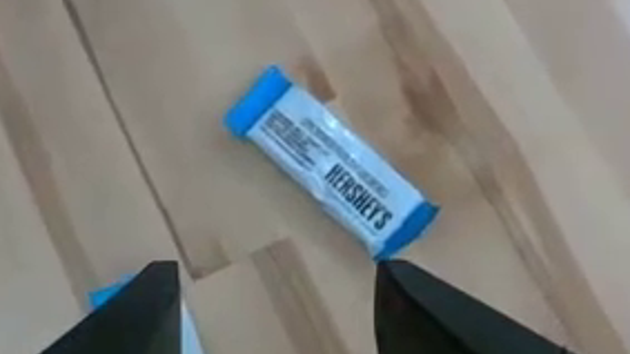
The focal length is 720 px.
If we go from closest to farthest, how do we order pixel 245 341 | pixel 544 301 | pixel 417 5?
pixel 245 341 < pixel 544 301 < pixel 417 5

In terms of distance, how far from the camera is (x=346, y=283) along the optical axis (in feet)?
0.961

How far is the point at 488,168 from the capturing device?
313 millimetres

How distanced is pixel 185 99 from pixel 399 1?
0.339ft

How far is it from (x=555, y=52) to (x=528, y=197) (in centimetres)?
6.7

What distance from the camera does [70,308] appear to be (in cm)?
27.5

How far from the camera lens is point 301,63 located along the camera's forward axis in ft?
1.019

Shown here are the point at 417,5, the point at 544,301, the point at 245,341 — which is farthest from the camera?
the point at 417,5

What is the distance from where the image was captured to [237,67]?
0.306 m

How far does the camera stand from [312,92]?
1.011 feet

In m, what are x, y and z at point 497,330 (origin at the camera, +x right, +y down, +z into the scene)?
(0.020, 0.017, 0.084)

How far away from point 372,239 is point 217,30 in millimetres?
110

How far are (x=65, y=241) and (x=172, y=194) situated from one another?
1.83 inches

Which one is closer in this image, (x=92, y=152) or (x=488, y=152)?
(x=92, y=152)

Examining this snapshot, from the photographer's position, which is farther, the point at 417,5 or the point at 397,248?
the point at 417,5

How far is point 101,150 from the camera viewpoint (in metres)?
0.290

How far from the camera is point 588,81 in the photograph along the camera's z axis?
32.8cm

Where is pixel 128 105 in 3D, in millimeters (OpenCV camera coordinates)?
(-78, -30, 296)

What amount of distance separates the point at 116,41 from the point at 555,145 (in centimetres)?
19.0

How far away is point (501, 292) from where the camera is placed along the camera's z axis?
11.88 inches

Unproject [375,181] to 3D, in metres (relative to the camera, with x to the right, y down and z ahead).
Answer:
(0.023, 0.002, 0.292)

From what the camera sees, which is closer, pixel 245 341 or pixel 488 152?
pixel 245 341

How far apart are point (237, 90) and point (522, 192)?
0.126 meters
